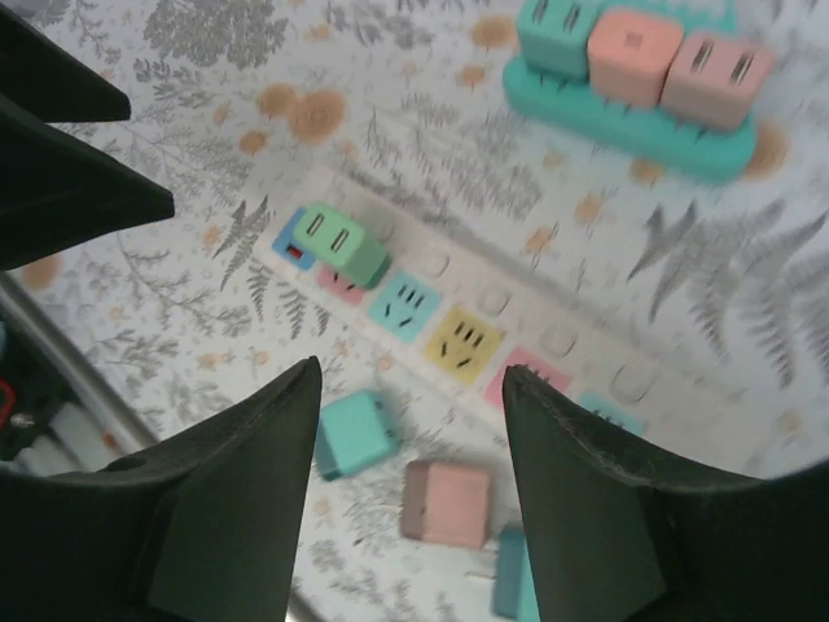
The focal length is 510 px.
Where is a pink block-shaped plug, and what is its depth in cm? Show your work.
Location: (631, 44)
Edges: (588, 42), (668, 68)
Apparent span = √((668 − 588)² + (68 − 42)²) = 84 px
Physical span ≈ 4.2 cm
Distance = focal length × physical span / apparent span = 510 × 4.2 / 84 = 25.5 cm
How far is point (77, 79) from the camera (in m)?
0.256
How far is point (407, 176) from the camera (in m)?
0.355
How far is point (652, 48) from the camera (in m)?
0.249
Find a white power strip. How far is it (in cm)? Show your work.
Location: (520, 324)
Edges: (468, 408), (540, 290)
Apparent span = √((540 − 468)² + (408 − 290)²) = 138 px
Physical span ≈ 7.6 cm
Distance = focal length × physical span / apparent span = 510 × 7.6 / 138 = 28.1 cm
